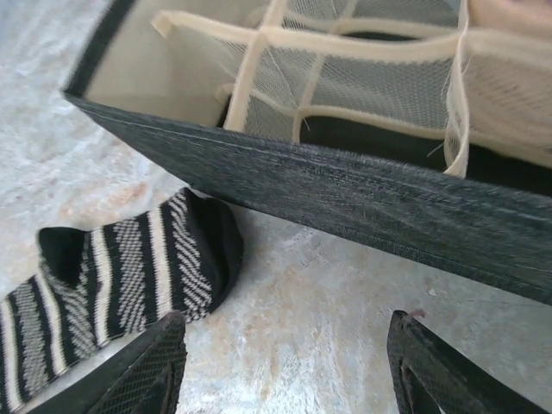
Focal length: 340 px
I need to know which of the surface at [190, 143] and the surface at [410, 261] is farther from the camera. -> the surface at [410, 261]
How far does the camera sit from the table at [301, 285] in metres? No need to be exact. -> 0.19 m
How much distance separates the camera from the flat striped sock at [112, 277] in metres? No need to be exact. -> 0.23 m
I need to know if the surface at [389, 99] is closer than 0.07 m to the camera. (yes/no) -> no
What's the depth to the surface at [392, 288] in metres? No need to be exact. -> 0.17 m
